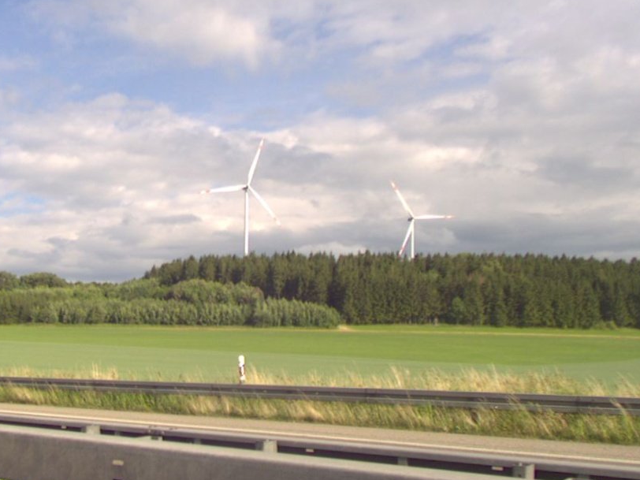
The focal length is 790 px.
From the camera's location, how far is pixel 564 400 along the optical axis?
49.5 ft

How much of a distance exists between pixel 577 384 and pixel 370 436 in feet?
12.5

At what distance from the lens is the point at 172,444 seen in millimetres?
12710

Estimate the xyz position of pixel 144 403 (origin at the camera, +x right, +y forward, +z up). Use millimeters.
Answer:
(-4486, 19719, -4088)

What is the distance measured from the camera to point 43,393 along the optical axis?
21.5m

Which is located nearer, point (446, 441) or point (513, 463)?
point (513, 463)

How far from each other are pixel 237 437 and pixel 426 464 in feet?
13.2

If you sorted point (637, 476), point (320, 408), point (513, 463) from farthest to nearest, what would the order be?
point (320, 408) > point (513, 463) > point (637, 476)

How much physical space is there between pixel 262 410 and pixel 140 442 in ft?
16.4

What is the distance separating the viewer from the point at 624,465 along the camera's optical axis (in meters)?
11.4

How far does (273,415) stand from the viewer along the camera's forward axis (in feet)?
57.5

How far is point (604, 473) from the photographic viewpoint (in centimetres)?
1070

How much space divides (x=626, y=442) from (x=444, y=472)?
5014 millimetres

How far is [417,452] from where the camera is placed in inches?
482

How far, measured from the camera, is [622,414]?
14.6 metres

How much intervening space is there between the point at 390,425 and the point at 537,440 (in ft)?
9.17

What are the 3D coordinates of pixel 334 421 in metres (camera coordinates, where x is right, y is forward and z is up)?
(0.30, 16.65, -3.68)

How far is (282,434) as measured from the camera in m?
14.4

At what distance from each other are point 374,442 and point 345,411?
3.45 m

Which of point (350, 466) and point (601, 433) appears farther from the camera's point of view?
point (601, 433)

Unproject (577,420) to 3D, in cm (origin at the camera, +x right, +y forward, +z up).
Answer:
(442, 1498, -314)

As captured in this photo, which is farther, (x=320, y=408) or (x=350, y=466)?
(x=320, y=408)

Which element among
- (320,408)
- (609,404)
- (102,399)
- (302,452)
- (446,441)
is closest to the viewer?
(302,452)
